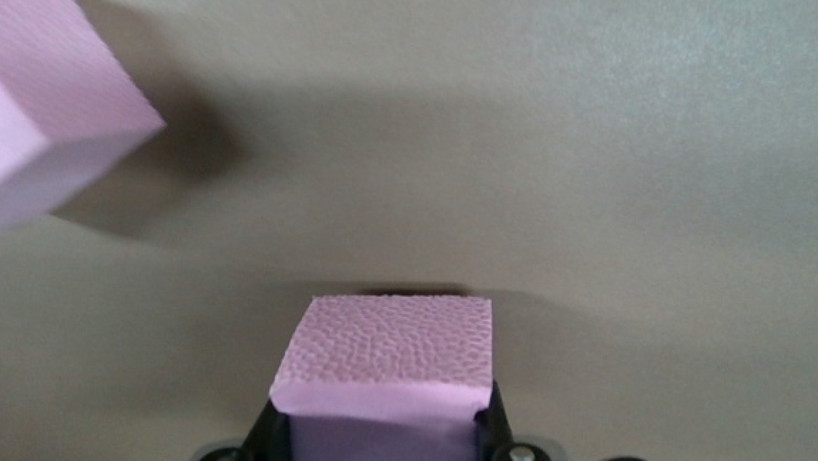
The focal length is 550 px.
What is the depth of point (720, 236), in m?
0.192
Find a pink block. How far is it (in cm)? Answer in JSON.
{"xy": [384, 380], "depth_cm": 13.8}
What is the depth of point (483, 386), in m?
0.136
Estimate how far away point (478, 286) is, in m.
0.202
